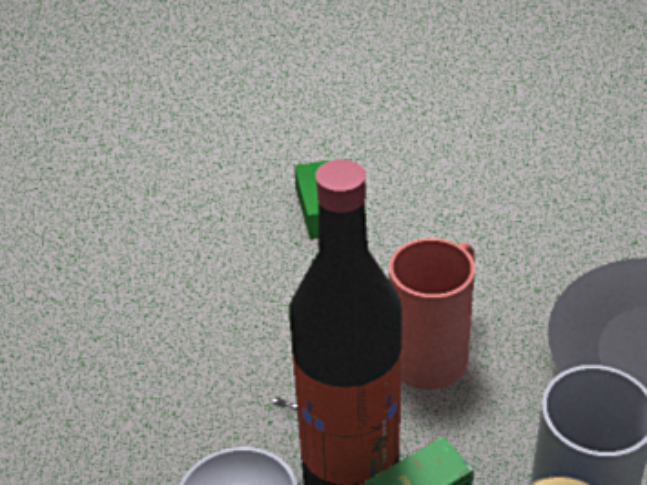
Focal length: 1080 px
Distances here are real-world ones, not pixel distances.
d(pixel column 99, row 186, pixel column 575, row 312) ... 502 mm
distance pixel column 338, row 476 to pixel column 288, row 398 ... 132 mm
farthest of pixel column 288, row 398 and pixel column 338, row 476 ... pixel column 288, row 398
